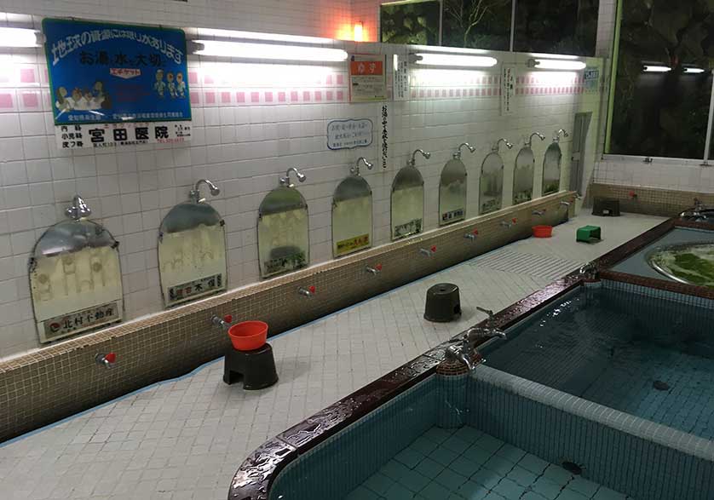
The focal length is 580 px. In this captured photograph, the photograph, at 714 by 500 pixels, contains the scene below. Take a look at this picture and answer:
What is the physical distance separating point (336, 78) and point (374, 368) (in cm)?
262

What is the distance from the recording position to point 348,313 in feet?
18.4

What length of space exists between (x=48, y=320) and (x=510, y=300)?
4084mm

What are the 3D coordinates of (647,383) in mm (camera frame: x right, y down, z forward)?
(2303, 1062, 4641)

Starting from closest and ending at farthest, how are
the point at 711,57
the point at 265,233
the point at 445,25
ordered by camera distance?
the point at 265,233, the point at 711,57, the point at 445,25

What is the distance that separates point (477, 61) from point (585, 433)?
4.64 m

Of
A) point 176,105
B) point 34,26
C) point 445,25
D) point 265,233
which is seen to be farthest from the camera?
point 445,25

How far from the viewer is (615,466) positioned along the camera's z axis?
3.38 metres

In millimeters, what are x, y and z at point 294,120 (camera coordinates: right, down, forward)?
(-539, -1115, 5035)

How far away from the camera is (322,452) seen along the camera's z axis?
3234 millimetres

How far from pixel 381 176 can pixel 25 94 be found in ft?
11.1

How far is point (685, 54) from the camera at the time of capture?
8797 millimetres

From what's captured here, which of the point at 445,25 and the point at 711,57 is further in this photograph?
the point at 445,25

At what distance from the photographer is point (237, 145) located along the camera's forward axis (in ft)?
15.2

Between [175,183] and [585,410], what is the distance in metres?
3.17

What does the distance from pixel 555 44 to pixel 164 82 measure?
757 centimetres

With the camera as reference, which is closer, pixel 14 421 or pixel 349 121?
pixel 14 421

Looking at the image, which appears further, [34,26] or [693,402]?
[693,402]

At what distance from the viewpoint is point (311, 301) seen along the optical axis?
17.7 ft

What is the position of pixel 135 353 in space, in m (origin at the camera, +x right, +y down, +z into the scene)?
(-1.57, 0.73, 4.14)

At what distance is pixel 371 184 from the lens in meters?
5.93

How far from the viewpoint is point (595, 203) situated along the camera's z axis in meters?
9.70

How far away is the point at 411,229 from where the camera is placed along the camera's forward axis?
657cm
